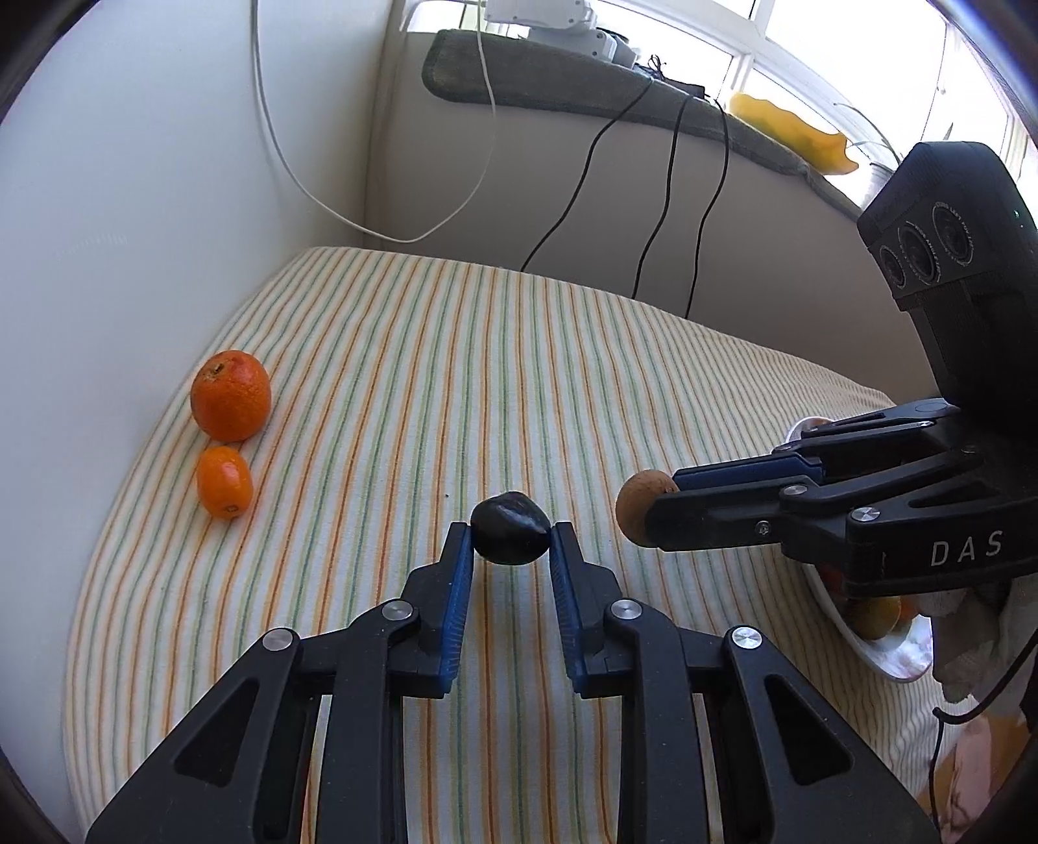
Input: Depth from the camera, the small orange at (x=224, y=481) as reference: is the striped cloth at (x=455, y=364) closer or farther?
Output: farther
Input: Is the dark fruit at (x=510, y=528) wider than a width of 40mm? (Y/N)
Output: N
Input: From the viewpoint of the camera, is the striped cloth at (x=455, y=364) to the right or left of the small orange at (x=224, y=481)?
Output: right
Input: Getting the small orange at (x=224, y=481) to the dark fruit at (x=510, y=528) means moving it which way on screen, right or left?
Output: right
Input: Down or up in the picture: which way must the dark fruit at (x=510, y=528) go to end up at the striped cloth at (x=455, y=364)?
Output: up
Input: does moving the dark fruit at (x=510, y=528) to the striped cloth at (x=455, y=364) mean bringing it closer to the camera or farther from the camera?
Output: farther
